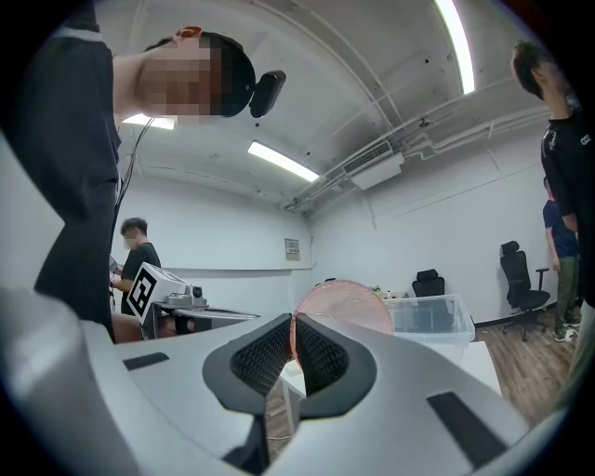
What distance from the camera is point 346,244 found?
306.5cm

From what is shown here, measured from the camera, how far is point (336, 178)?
2659 millimetres

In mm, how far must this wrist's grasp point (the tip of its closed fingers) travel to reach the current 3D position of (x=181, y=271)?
2648

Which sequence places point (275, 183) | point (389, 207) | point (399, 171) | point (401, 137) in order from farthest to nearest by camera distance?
1. point (275, 183)
2. point (389, 207)
3. point (399, 171)
4. point (401, 137)

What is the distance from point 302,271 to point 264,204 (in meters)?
1.892

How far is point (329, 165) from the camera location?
2737 millimetres

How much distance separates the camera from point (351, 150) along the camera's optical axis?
7.665ft

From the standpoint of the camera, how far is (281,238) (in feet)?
10.733

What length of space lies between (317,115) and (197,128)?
1760 mm

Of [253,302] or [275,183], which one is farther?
[275,183]

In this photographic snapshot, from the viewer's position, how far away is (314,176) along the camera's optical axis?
7.265 feet

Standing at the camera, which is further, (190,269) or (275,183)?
(275,183)

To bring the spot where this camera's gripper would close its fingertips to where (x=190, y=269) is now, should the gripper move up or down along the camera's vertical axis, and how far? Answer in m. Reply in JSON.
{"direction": "down", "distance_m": 0.361}

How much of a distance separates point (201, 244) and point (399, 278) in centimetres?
355.8

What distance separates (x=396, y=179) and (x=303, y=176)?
6.180ft

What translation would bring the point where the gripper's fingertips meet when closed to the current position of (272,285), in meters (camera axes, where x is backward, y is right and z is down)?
(-2.813, -0.466, 0.837)

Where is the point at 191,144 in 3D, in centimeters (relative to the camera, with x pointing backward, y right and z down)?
(-164.3, -161.3, -156.1)

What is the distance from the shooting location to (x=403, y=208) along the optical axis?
2.214 metres

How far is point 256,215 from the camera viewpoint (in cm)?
299.6

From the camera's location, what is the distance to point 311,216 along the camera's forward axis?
12.941ft

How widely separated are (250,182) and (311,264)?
247.3 cm

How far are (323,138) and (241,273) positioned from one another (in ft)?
9.295

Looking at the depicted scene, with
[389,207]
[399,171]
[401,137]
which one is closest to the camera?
[401,137]

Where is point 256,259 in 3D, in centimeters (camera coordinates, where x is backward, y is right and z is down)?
(-278.5, -78.8, 31.9)

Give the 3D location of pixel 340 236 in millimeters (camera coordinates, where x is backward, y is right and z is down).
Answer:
(-3193, 1062, -174)

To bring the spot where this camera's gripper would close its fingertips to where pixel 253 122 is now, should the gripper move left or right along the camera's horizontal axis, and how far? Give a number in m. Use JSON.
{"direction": "left", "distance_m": 0.603}

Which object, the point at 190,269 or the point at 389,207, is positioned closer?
the point at 190,269
